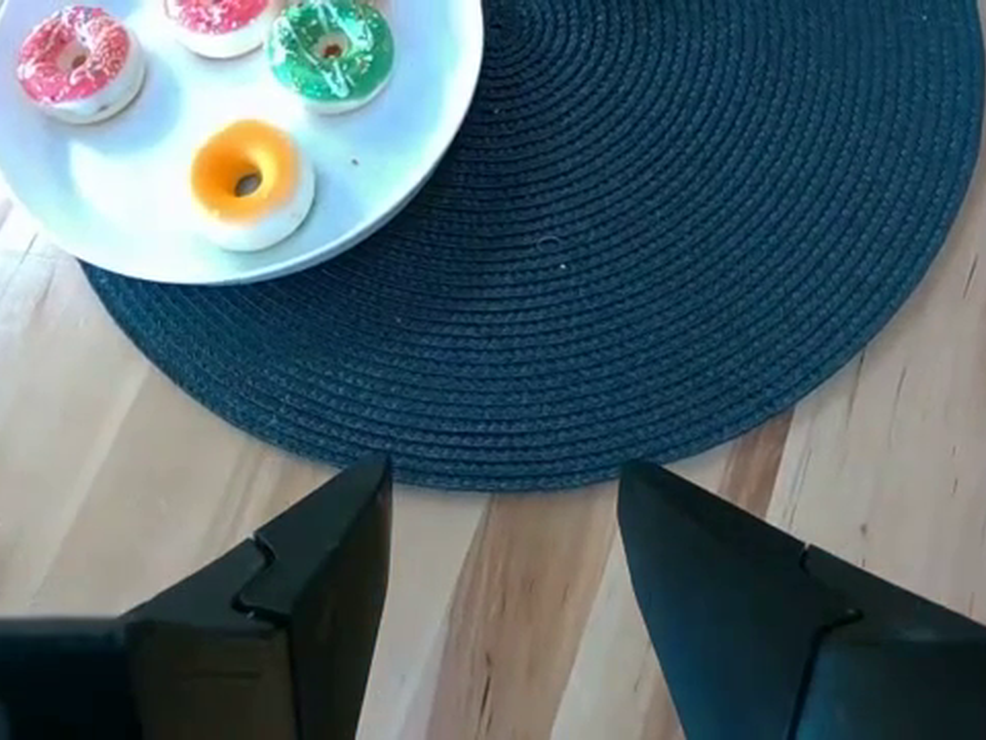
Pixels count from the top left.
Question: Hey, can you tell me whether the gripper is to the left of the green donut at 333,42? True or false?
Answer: False

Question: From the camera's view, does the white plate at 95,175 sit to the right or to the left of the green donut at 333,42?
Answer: left

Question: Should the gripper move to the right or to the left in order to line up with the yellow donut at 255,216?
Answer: left

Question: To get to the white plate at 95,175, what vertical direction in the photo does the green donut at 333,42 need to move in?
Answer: down

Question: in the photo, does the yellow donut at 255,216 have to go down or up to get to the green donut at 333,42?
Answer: up

